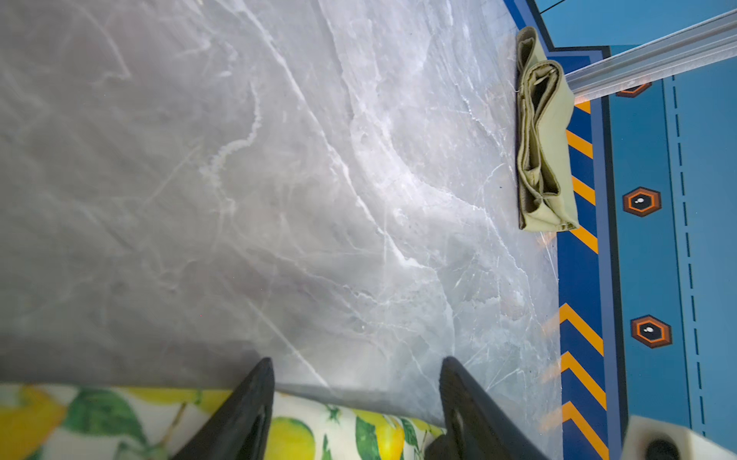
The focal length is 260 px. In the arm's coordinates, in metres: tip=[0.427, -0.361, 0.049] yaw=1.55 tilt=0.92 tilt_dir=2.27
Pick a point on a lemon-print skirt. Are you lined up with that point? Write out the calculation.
Lemon-print skirt: pixel (60, 422)
Where the gripper would land if lowered straight down: (313, 349)
Offset right in the image ≈ -0.075 m
Offset up in the image ≈ 0.003 m
Image right, in the arm's axes = (cos(yaw), sin(yaw)) = (cos(1.55), sin(1.55)) = (0.021, 1.000)
Image up, in the arm's axes = (-sin(yaw), cos(yaw)) = (-1.000, 0.021)
Move = offset right × image right + offset up × image up = -0.075 × (0.021, 1.000) + 0.003 × (-1.000, 0.021) = (-0.005, -0.075) m
Goal = tip + move = (0.427, -0.361) + (-0.005, -0.075) = (0.422, -0.436) m
Length of the move = √((-0.005)² + (-0.075)²) = 0.075 m
Lined up (within 0.02 m)? 0.075 ≥ 0.02, so no
